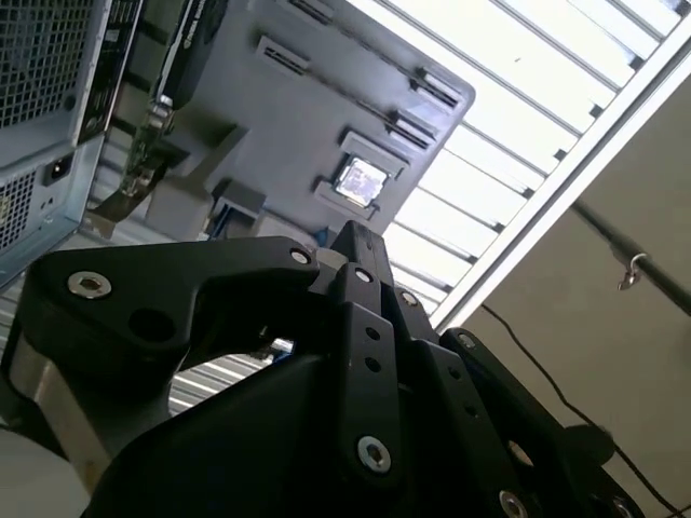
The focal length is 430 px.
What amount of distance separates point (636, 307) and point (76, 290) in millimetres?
1725

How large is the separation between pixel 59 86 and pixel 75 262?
24.0cm

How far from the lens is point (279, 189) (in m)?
0.364

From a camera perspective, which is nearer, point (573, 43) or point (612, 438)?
point (573, 43)

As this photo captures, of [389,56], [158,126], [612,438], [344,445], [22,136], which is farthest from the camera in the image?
[612,438]

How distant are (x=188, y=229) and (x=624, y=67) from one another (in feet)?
1.100

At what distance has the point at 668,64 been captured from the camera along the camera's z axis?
319 mm

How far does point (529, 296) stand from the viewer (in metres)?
1.417

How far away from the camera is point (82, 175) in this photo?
357mm

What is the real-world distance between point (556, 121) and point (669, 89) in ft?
0.272

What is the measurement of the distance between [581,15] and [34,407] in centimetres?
37.7

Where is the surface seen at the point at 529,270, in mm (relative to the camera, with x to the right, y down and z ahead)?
(590, 39, 1360)

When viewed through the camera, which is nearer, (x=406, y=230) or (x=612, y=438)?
(x=406, y=230)

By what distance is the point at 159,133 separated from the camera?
28.5 cm

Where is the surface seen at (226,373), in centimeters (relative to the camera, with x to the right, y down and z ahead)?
(-13.4, 13.1, 48.2)

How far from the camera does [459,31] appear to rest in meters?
0.308

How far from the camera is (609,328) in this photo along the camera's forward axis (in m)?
1.489

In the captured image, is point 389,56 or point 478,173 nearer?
point 389,56

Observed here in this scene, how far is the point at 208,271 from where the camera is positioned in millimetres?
89

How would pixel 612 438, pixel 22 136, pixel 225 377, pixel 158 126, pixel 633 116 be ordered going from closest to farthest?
1. pixel 22 136
2. pixel 158 126
3. pixel 633 116
4. pixel 225 377
5. pixel 612 438

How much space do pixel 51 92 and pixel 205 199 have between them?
114mm

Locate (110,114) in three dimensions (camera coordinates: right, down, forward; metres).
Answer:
(-0.183, -0.112, 0.330)

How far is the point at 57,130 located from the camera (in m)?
0.269
